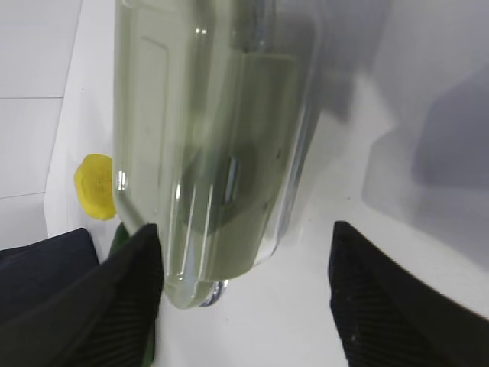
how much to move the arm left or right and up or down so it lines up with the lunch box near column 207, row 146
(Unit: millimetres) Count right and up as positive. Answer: [-11, 30]
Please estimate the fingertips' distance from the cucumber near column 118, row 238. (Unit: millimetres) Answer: 229
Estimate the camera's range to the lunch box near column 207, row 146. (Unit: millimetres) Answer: 122
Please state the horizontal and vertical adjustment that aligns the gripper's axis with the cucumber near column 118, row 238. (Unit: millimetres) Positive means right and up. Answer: [-103, -112]
